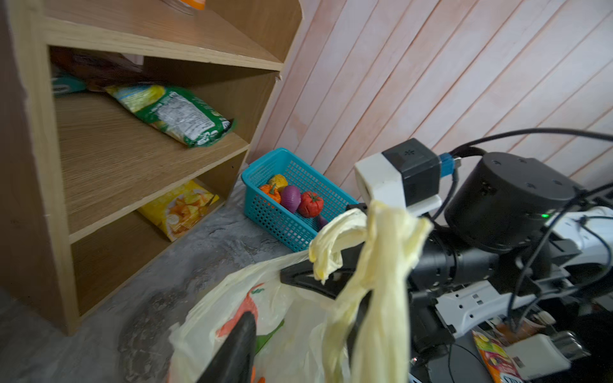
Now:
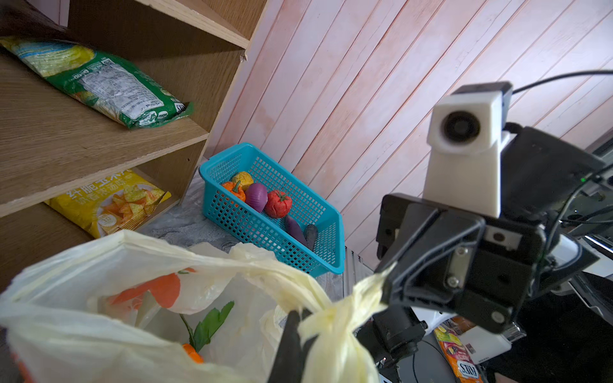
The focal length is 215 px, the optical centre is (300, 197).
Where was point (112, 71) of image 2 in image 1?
[177, 102]
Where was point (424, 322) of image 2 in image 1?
[452, 326]
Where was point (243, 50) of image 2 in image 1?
[278, 72]
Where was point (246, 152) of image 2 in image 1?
[281, 156]
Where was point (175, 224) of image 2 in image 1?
[221, 222]
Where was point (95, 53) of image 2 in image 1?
[165, 89]
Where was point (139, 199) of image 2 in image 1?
[195, 202]
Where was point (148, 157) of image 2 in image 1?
[204, 169]
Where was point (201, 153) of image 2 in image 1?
[243, 160]
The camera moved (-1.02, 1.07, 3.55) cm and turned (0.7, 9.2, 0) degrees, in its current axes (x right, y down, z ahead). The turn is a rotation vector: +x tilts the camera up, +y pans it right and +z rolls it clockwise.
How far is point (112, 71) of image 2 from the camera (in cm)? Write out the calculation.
In image 1: (177, 102)
Lens distortion: small, but non-square pixels can throw off triangulation
Depth by eye ~ 25.5 cm
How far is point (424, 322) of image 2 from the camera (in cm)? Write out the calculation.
In image 1: (452, 326)
Lens distortion: small, but non-square pixels can throw off triangulation
Depth by eye ~ 38.9 cm
